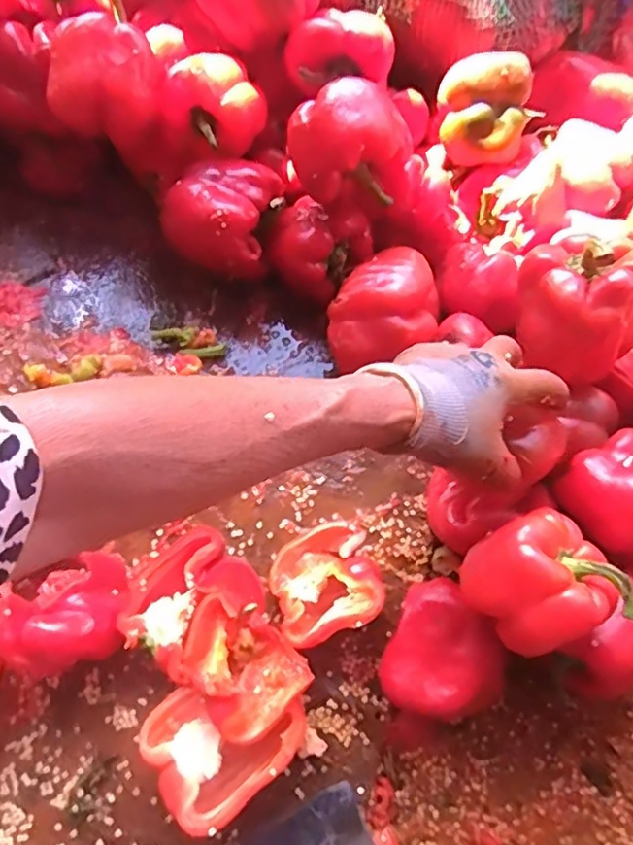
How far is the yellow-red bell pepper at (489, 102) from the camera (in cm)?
54.6
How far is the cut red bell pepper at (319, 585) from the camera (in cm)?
47.5
